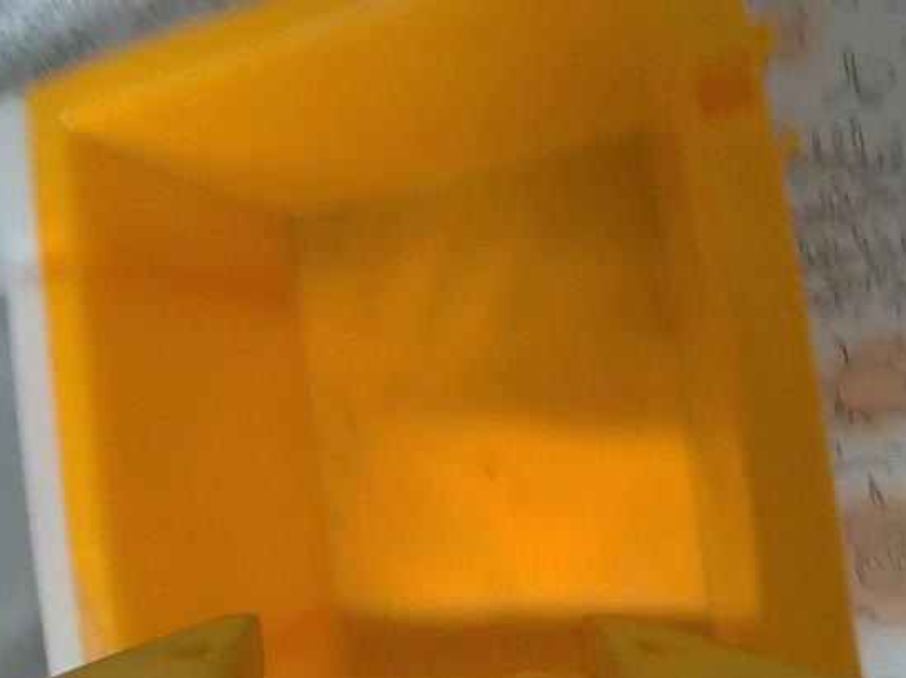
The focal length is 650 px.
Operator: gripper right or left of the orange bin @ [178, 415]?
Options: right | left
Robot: right
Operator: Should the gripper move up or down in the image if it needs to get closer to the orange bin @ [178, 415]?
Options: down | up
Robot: up
